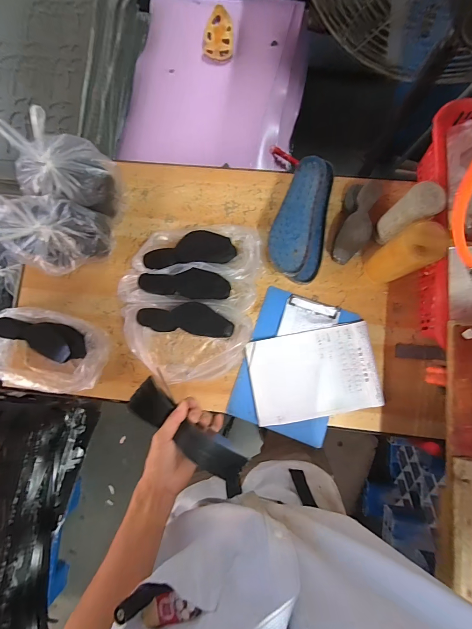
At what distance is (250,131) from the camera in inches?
49.01

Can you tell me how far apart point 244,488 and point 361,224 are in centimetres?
62.7

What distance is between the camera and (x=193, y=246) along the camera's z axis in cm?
70.0

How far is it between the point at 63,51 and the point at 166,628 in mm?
1615

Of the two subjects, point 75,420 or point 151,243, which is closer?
point 151,243

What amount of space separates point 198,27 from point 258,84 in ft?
1.056

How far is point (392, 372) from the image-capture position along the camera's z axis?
73.4 cm

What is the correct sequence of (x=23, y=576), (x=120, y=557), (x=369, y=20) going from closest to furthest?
(x=120, y=557)
(x=369, y=20)
(x=23, y=576)

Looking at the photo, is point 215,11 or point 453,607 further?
point 215,11

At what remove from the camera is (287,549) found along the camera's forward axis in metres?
0.318

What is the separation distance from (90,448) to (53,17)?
1755 mm

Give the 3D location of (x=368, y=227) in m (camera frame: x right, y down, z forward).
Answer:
(0.306, -0.201, 0.713)

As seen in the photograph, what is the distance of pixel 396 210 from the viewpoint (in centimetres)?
62.4

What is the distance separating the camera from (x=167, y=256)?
70.4 centimetres

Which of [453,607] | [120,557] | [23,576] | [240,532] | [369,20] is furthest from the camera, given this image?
[23,576]

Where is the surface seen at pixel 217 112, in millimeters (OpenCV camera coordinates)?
(-77, -823, 1264)

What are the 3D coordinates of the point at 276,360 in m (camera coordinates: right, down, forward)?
(0.094, 0.107, 0.720)

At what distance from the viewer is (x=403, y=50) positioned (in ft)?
2.212

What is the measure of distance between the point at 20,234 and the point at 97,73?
83.1 cm

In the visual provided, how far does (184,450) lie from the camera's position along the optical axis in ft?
1.496

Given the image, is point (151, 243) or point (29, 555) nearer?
point (151, 243)

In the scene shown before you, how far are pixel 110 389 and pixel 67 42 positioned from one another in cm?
127.5

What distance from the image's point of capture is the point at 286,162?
1238 millimetres
